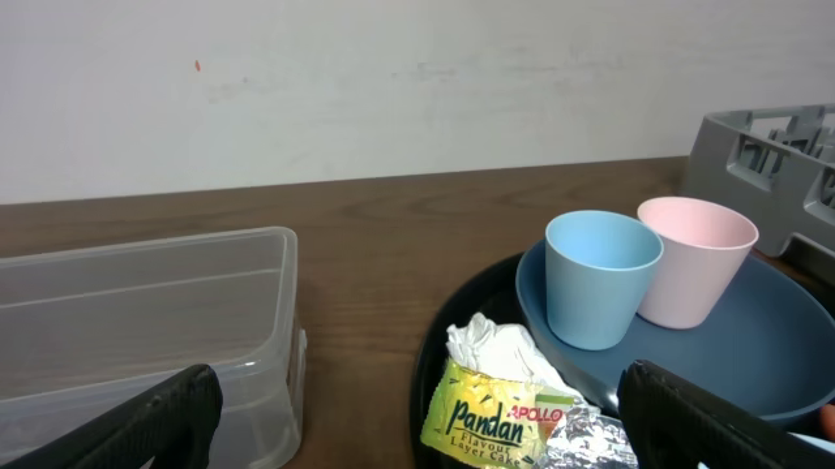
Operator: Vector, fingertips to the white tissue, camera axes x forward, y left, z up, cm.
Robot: (17.7, -4.8, -4.0)
